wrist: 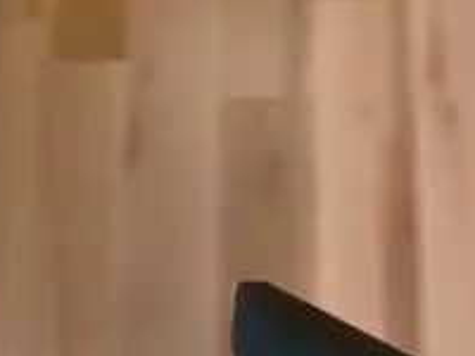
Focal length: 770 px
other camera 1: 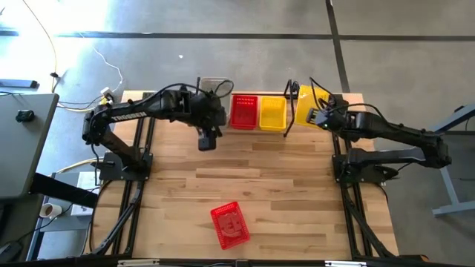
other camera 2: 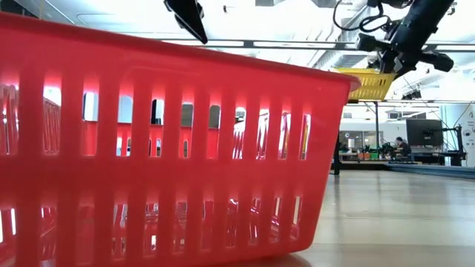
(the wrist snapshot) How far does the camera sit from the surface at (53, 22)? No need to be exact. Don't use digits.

thirty-eight centimetres

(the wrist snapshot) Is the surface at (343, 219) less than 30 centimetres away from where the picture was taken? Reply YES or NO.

NO

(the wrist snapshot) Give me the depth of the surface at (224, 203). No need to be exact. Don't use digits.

thirty-seven centimetres

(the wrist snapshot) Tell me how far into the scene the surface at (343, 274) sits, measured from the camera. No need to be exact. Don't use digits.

thirty-seven centimetres

